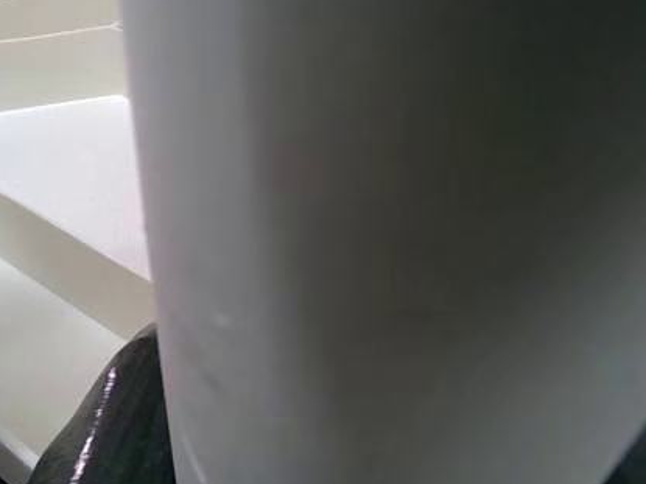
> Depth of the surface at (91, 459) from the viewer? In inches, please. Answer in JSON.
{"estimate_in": 2.3}
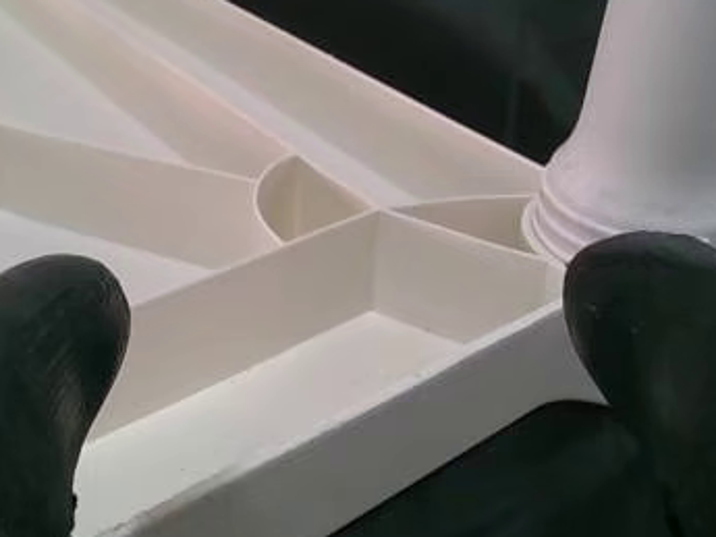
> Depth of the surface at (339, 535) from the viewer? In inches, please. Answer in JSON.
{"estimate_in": 6.4}
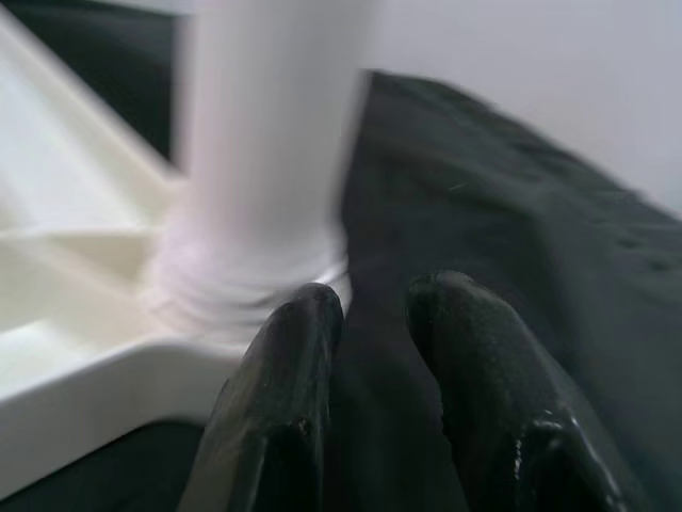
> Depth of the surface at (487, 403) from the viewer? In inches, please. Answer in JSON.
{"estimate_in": 2.4}
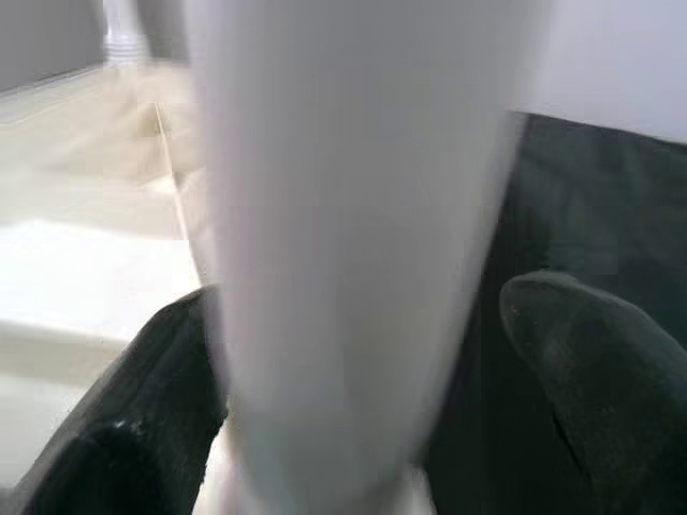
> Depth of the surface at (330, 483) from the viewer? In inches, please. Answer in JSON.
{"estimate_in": 2.9}
